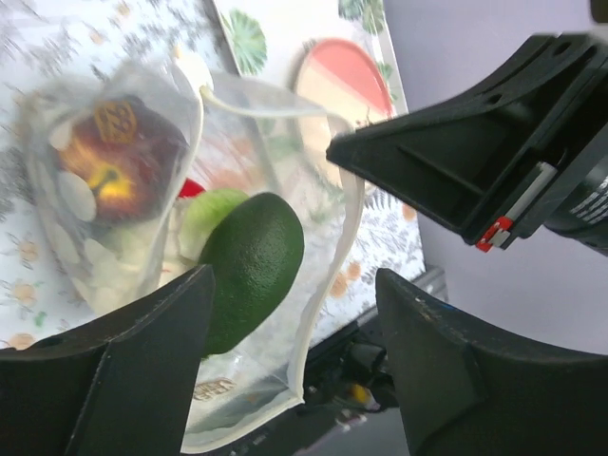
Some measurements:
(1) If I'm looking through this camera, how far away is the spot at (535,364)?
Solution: 5.4 centimeters
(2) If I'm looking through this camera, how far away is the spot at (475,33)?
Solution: 56.2 centimeters
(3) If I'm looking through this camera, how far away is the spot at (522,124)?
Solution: 16.8 centimeters
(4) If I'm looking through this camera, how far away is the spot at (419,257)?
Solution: 69.0 centimeters
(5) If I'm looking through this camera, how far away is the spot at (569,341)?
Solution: 60.3 centimeters
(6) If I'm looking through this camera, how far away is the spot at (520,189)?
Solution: 17.0 centimeters
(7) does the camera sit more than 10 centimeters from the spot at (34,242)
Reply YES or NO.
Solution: YES
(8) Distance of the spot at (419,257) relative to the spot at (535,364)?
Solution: 66.6 centimeters
